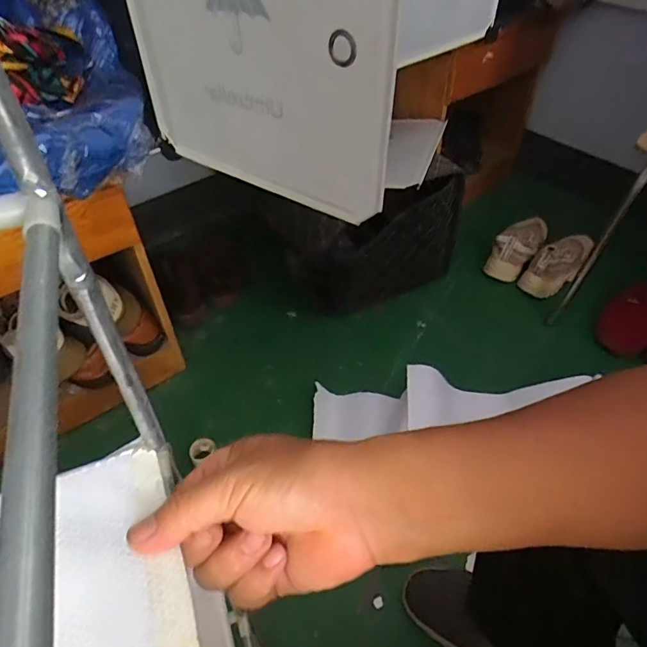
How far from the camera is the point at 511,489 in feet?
0.872

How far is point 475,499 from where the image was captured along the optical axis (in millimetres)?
263

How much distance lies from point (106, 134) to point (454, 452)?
0.557 m

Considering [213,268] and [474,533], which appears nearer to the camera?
[474,533]

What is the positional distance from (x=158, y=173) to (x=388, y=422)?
0.838 m

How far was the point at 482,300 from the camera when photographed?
4.004 ft

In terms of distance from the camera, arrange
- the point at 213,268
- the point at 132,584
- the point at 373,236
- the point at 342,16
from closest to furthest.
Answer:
the point at 132,584 < the point at 342,16 < the point at 373,236 < the point at 213,268

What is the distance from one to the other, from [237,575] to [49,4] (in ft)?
2.827

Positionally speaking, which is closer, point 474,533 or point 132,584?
point 132,584

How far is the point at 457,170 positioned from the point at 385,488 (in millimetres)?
1005

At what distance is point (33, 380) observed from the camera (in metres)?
0.116

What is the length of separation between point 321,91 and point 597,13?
0.961 m

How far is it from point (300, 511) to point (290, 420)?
0.759 meters

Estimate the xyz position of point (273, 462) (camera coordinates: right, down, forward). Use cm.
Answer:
(-2.6, 7.3, 25.4)

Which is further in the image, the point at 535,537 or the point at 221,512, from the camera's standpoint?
the point at 535,537

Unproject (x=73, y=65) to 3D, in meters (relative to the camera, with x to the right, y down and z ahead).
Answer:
(-0.346, -0.358, 0.671)

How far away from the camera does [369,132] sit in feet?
1.530

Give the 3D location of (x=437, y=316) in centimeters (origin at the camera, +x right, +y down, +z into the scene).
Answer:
(29.6, -1.9, 125.2)

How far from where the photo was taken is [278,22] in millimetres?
458

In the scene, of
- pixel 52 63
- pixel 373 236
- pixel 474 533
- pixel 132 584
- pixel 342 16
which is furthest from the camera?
pixel 373 236

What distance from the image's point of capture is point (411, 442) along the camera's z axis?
269 millimetres

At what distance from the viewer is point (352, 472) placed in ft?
0.827

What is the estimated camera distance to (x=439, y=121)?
3.884 feet
